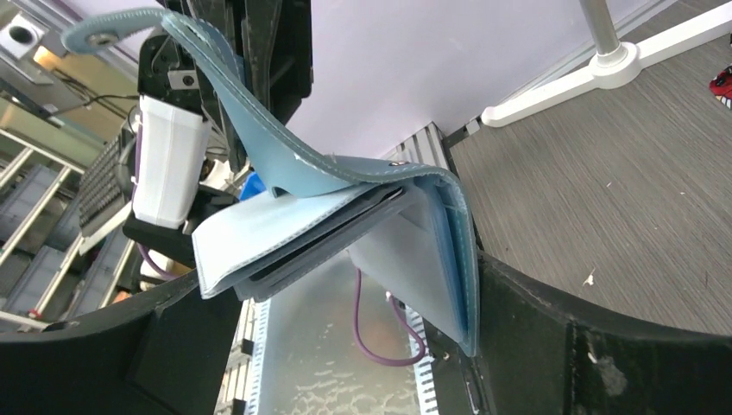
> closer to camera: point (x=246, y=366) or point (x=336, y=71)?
Point (x=336, y=71)
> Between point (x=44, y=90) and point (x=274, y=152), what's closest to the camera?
Point (x=274, y=152)
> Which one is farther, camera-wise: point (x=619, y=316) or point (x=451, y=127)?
Point (x=451, y=127)
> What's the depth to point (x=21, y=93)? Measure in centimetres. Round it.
Approx. 47 centimetres
